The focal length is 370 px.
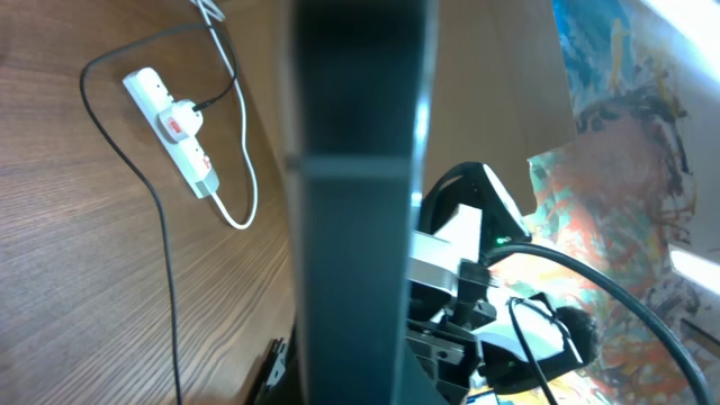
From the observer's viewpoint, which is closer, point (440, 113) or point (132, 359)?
point (132, 359)

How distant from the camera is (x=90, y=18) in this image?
46.8 cm

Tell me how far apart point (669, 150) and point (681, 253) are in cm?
72.3

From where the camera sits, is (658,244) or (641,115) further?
(658,244)

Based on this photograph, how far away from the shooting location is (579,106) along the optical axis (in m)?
2.423

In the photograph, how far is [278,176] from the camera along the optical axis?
99.1cm

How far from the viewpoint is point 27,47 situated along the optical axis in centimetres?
36.9

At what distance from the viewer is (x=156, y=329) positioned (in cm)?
42.7

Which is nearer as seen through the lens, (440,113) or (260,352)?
(260,352)

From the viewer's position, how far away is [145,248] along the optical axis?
446 mm

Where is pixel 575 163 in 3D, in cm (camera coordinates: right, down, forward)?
(149.0, -27.7, 251.1)

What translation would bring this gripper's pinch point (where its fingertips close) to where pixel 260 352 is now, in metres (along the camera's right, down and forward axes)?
(-0.174, 0.227, 0.540)

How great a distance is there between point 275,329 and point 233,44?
0.710 metres

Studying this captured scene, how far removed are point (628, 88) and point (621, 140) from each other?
334mm

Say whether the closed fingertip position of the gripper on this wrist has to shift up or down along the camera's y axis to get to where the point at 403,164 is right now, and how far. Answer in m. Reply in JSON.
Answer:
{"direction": "up", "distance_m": 0.039}

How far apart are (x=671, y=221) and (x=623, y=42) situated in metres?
1.266

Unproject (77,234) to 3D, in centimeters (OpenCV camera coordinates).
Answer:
(-28.4, 3.1, 36.1)

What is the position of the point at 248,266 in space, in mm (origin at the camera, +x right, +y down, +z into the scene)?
(-211, 117, 684)

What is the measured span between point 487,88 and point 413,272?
2.956 ft

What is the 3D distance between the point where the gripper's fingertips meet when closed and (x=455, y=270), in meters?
0.060

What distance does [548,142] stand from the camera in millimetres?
953

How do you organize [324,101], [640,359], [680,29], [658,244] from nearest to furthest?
[324,101]
[680,29]
[658,244]
[640,359]

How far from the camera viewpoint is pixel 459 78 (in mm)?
922

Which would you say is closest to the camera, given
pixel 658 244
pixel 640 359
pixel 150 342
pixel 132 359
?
pixel 132 359

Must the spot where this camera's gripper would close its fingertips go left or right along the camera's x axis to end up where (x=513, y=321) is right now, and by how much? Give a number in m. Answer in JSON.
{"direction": "right", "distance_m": 0.154}

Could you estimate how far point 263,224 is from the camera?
0.804 metres

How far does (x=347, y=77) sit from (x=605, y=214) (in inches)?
120.38
